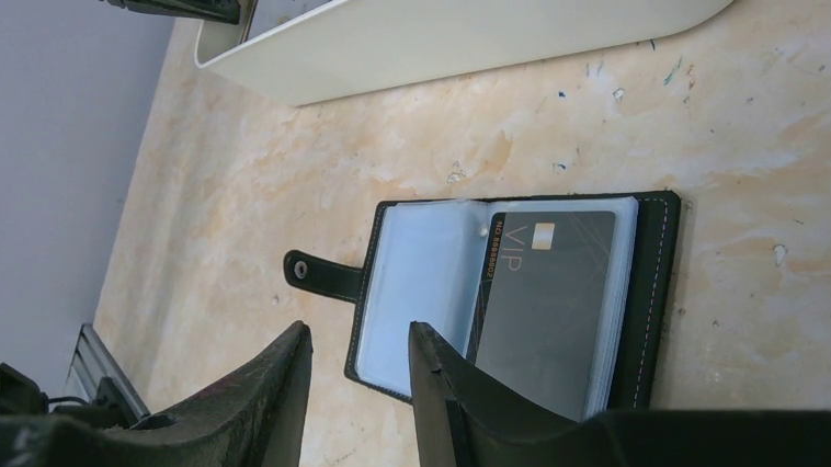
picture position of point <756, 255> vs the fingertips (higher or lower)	higher
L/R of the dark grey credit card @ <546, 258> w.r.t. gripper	right
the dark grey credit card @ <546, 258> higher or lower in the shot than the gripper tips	higher
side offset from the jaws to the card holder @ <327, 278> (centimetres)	left 2.3
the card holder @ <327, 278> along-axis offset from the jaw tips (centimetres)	9.3
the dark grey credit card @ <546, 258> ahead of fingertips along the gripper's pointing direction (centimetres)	4.4
